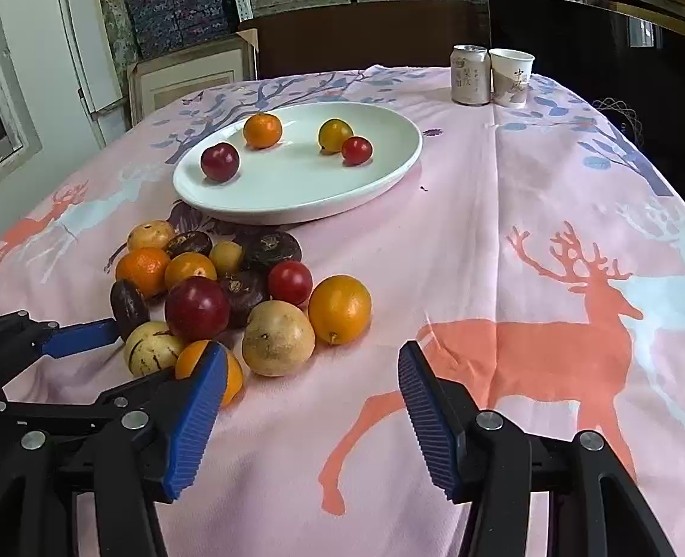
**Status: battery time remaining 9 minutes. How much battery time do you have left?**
9 minutes

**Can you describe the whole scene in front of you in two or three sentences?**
A table is covered with a pink cloth printed with deer and leafy branches. A pile of round fruits and vegetables in orange, red, tan and dark purple sits on the left, with a white plate holding a few more behind it. A can and a paper cup stand at the far side of the table, and my two gripper jaws with blue pads reach in from the bottom.

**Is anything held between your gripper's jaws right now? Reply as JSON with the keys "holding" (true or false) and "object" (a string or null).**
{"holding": false, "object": null}

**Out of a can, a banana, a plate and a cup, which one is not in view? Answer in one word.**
Banana

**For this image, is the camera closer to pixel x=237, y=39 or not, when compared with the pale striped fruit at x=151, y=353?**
No

